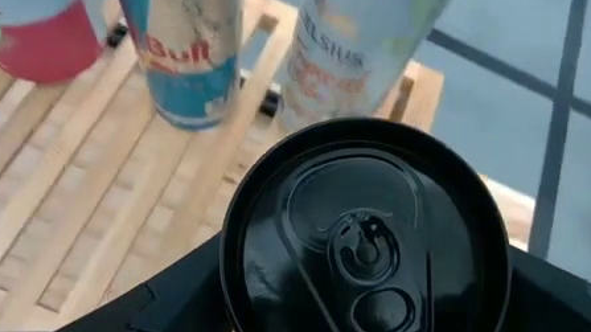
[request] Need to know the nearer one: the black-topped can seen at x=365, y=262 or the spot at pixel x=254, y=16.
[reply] Going with the black-topped can seen at x=365, y=262.
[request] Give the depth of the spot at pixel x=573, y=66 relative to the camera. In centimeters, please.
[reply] 172.7 centimeters, roughly.
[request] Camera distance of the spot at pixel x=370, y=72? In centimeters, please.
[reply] Roughly 18.4 centimeters.
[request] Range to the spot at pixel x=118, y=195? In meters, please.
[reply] 0.239 meters, roughly.
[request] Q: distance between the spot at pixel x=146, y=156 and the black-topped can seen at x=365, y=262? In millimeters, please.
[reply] 196 millimeters
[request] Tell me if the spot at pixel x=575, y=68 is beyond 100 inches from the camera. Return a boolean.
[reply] false
